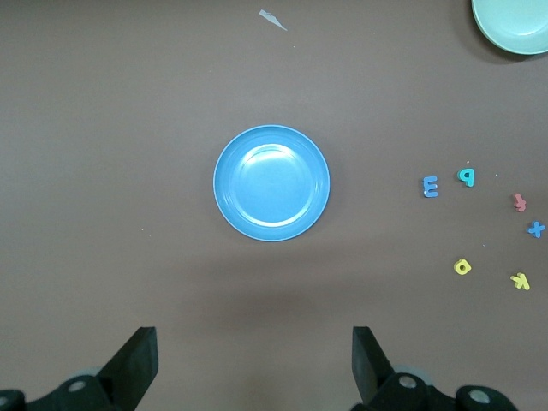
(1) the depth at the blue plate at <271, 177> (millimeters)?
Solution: 579mm.
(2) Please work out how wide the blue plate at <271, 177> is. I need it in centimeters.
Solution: 19.6cm.
